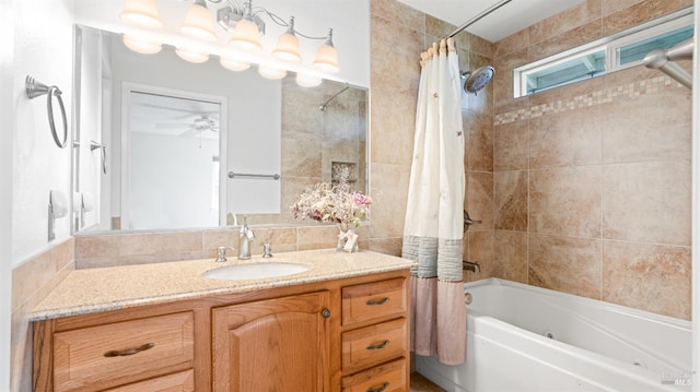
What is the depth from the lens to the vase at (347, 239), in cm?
189.9
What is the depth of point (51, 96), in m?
0.905
